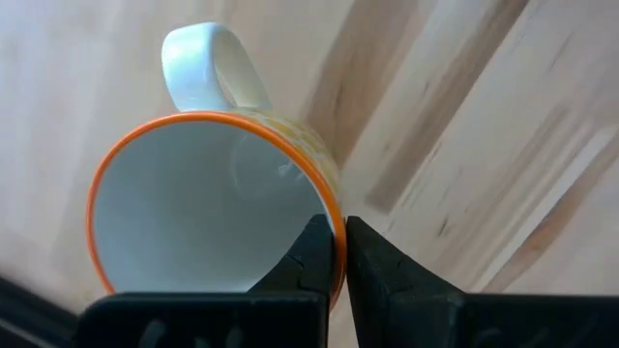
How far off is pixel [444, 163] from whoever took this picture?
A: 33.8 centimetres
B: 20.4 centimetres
B: 20.4 centimetres
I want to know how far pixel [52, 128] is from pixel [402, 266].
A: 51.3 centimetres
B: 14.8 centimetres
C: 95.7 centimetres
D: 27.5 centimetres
D: 27.5 centimetres
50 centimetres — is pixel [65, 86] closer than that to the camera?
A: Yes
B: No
A: Yes
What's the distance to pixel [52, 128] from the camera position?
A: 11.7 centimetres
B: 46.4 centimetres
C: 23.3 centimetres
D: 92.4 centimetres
C: 23.3 centimetres
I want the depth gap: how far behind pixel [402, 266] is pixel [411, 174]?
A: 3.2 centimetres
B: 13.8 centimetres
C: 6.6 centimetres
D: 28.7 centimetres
B: 13.8 centimetres
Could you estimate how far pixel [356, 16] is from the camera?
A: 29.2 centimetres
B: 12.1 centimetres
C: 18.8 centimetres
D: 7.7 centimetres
C: 18.8 centimetres
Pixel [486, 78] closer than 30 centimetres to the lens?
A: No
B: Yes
B: Yes
